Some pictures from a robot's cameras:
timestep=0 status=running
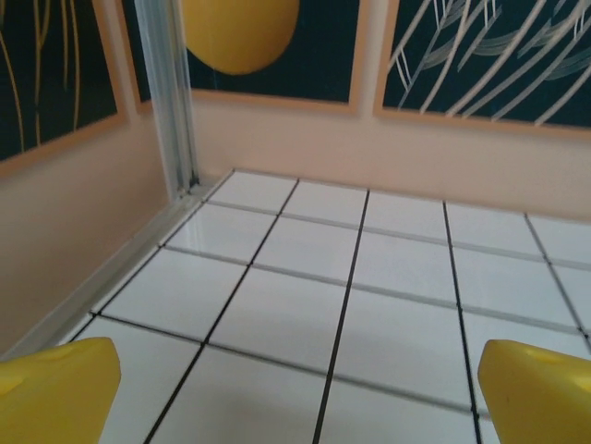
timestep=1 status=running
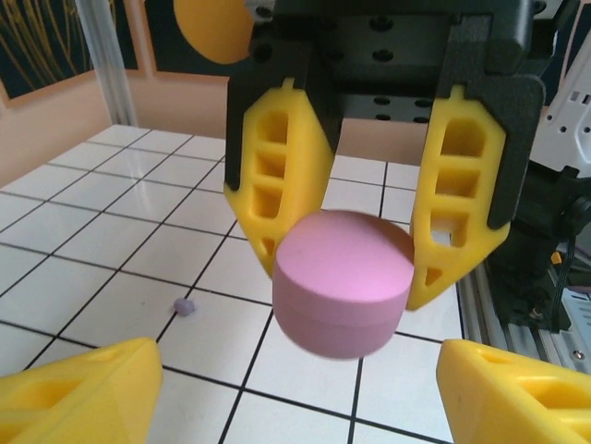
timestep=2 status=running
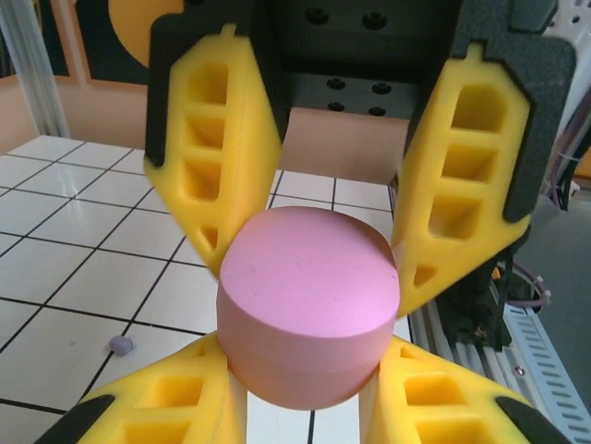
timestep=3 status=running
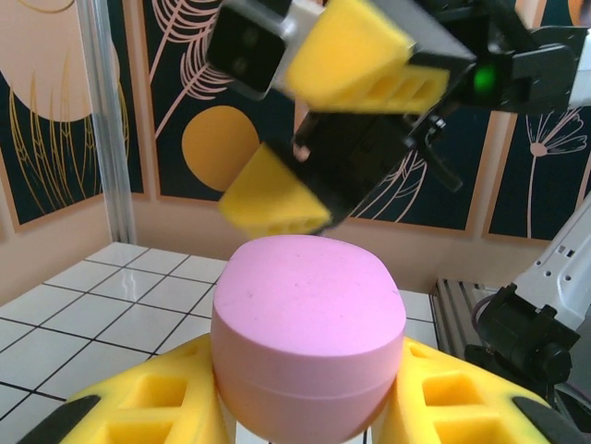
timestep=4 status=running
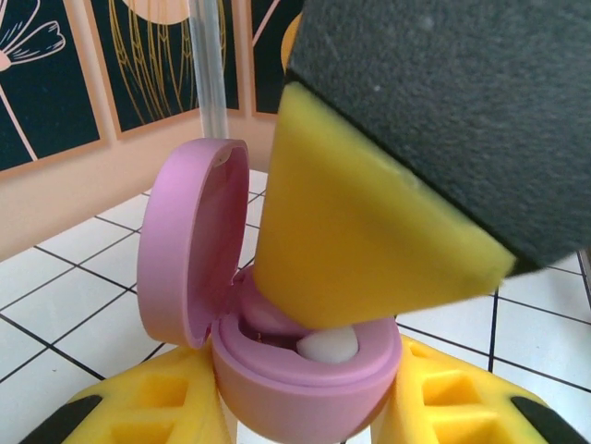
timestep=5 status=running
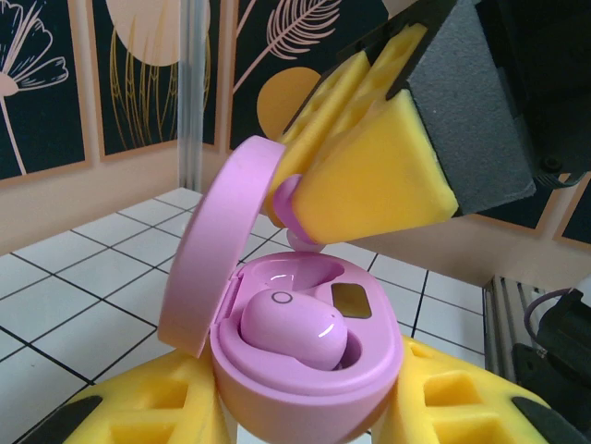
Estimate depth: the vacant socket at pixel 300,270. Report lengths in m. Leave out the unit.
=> 0.100
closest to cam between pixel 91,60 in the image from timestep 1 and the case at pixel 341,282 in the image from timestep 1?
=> case at pixel 341,282 in the image from timestep 1
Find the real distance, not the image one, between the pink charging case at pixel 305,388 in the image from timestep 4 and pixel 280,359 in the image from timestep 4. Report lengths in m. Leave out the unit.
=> 0.007
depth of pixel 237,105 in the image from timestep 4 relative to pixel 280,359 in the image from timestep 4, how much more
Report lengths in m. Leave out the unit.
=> 0.729
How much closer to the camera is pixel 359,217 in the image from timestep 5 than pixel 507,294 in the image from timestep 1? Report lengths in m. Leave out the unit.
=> 0.320
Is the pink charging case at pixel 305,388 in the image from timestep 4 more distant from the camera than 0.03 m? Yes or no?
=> yes
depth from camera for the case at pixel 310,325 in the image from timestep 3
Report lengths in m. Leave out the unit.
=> 0.062
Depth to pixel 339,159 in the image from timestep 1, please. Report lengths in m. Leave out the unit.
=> 0.694
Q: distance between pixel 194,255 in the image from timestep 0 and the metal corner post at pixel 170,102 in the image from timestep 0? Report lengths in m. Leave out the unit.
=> 0.236
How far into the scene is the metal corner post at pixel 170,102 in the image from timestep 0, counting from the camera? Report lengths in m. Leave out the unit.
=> 0.490
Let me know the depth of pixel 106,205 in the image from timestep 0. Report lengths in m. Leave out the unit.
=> 0.419
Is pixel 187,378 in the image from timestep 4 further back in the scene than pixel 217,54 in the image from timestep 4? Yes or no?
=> no
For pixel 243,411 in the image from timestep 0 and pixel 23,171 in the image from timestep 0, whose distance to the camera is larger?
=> pixel 23,171 in the image from timestep 0
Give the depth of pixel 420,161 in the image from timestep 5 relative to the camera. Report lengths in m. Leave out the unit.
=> 0.085
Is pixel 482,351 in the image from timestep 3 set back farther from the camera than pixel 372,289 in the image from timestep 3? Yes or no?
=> yes
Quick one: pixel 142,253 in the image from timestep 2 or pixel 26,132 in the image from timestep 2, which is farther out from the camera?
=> pixel 26,132 in the image from timestep 2
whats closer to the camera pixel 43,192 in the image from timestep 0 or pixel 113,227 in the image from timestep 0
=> pixel 43,192 in the image from timestep 0
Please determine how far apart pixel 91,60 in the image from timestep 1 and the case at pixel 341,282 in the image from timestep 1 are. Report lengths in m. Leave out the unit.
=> 0.856
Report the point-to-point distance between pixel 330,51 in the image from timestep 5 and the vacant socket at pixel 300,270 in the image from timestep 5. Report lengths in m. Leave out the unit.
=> 0.699
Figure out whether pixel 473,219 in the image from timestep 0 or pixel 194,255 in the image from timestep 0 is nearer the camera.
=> pixel 194,255 in the image from timestep 0
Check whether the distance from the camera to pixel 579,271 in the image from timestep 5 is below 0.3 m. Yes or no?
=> no
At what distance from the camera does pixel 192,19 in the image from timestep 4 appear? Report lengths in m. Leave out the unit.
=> 0.712
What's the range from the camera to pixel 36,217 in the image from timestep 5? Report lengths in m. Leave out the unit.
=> 0.601
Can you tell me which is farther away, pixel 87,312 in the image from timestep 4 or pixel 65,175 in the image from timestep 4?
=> pixel 65,175 in the image from timestep 4
